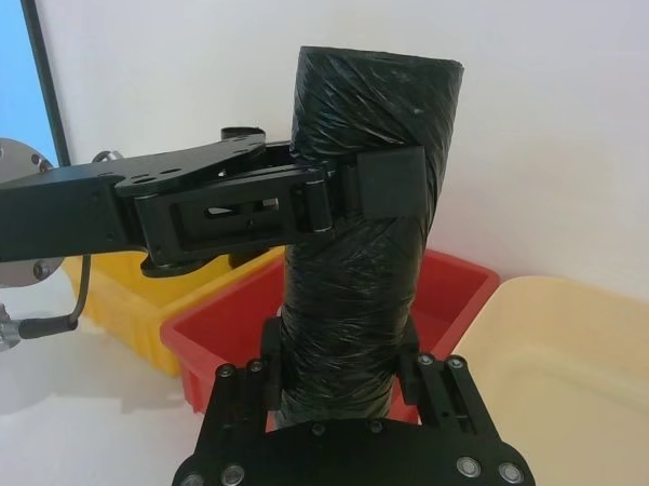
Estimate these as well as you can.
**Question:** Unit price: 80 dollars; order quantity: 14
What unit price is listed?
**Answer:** 80 dollars

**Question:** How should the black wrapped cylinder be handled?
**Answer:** Grip it firmly but gently around its sides so the thin, wrinkled plastic doesn't tear or slip.

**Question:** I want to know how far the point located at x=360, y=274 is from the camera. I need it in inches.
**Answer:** About 5.1 inches.

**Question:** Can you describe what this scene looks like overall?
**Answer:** Two black robotic grippers are close to a black, plastic-wrapped cylinder, one reaching in from the left and one from below. Behind them, yellow, red and cream plastic bins sit on a white surface. The wall at the back is plain and pale.

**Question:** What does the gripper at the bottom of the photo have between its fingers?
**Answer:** It has the lower part of a black, plastic-wrapped cylinder between its fingers.

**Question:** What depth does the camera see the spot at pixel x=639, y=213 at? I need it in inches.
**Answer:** Maybe 12.5 inches.

